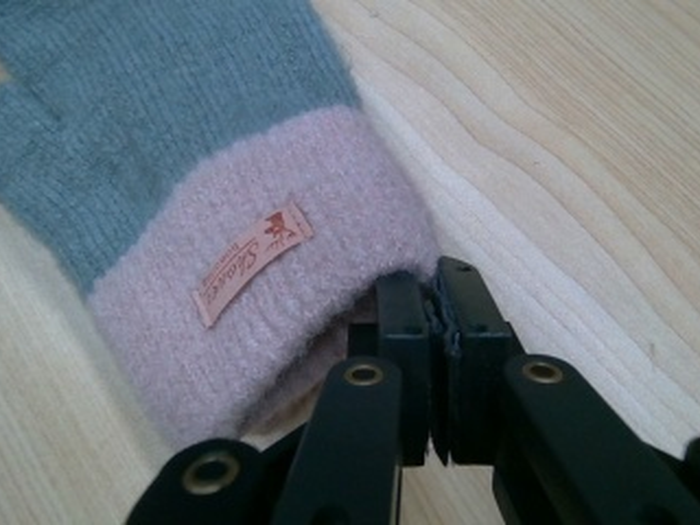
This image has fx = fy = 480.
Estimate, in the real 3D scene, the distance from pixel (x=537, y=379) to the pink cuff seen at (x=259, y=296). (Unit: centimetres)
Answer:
6.2
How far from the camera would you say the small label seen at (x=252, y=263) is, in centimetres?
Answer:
11.2
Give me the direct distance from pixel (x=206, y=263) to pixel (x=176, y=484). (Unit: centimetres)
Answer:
7.2
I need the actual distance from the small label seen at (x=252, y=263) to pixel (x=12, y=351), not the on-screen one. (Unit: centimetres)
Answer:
9.7
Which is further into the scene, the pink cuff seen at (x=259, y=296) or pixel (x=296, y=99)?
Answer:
pixel (x=296, y=99)
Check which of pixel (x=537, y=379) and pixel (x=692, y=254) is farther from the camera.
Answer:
pixel (x=692, y=254)
